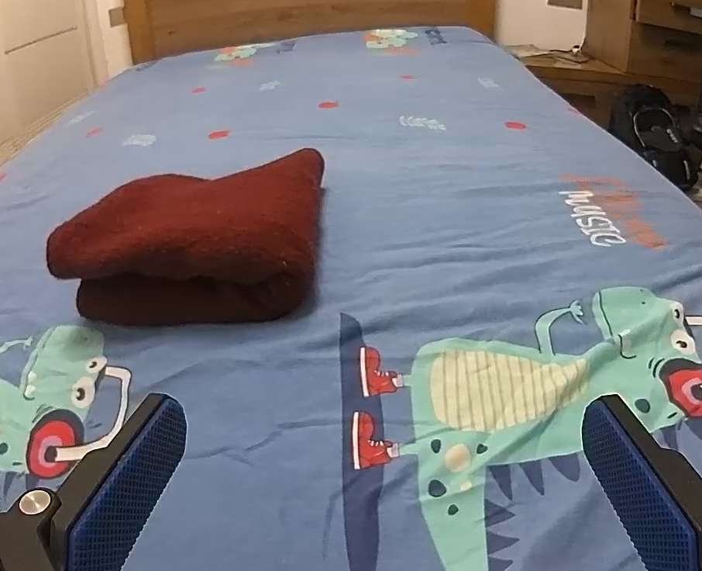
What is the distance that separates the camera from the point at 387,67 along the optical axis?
125.2 cm

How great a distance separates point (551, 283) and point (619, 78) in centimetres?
159.1

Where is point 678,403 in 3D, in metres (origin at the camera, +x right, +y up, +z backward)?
(0.262, -0.100, -0.315)

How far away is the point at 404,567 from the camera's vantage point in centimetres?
26.1

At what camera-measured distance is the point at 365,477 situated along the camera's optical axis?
31.0cm

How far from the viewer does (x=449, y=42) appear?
5.025 ft

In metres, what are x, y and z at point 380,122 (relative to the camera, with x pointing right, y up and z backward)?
(0.054, 0.308, -0.870)

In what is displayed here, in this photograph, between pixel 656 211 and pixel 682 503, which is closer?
pixel 682 503

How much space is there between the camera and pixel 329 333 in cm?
41.3

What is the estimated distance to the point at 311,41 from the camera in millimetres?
1654

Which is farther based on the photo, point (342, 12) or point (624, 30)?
point (342, 12)

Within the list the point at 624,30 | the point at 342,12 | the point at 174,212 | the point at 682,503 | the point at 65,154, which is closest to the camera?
the point at 682,503

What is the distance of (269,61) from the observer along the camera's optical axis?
1422mm

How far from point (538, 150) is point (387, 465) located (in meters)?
0.616

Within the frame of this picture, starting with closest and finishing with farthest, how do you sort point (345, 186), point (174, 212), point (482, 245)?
1. point (174, 212)
2. point (482, 245)
3. point (345, 186)

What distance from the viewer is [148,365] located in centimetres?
40.2

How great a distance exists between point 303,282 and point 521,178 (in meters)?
0.395

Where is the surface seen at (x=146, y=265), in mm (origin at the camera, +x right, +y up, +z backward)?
(-182, 15, -400)

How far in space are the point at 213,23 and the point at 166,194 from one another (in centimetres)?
165.7

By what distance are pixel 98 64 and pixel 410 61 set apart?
1563 millimetres

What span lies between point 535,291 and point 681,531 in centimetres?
40.7

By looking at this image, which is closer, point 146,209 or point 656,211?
point 146,209

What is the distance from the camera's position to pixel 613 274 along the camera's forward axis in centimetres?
45.2
